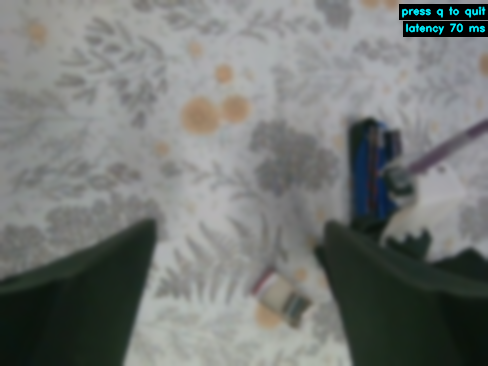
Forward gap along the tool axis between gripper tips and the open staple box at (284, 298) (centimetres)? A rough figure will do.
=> 4
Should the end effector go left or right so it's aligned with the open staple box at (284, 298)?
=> right
